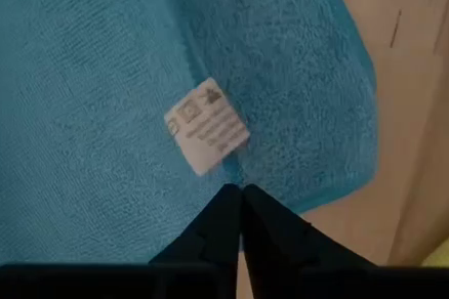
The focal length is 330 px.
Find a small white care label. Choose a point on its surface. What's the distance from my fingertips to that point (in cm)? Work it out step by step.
Where the fingertips would meet: pixel (246, 203), depth: about 11.0 cm
Small white care label: pixel (207, 126), depth: about 13.1 cm
Ahead = object depth - fingertip depth = 13.1 - 11.0 = 2.1 cm
Right of the fingertips: about -1.3 cm
Down from the fingertips: about -2.6 cm
Total distance = sqrt(ahead^2 + right^2 + down^2) = sqrt(2.1^2 + (-1.3)^2 + (-2.6)^2) = 3.6 cm
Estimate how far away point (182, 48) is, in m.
0.134
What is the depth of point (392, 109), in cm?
13.2
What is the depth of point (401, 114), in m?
0.132
